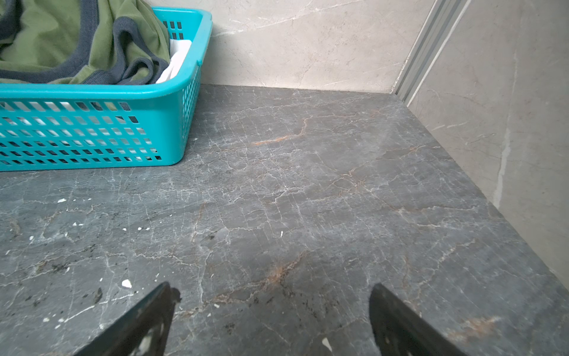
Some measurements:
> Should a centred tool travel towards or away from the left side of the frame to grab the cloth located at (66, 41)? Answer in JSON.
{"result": "towards"}
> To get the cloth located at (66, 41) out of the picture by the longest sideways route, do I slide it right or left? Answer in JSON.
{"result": "right"}
